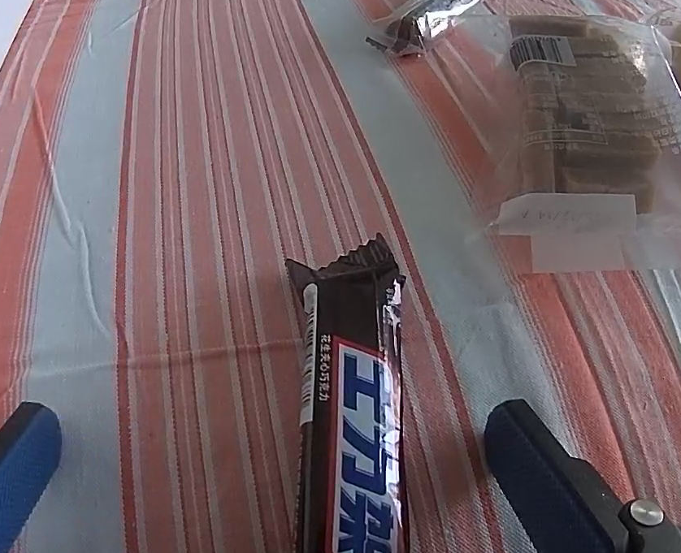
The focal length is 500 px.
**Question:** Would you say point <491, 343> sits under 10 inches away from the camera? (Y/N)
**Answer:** Y

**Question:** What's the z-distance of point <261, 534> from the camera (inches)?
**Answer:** 4 inches

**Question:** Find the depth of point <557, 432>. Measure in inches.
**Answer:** 5 inches

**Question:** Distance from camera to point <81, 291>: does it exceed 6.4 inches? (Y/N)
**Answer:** N

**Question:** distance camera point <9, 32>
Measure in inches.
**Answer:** 7 inches

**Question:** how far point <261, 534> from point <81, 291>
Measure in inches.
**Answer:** 3 inches

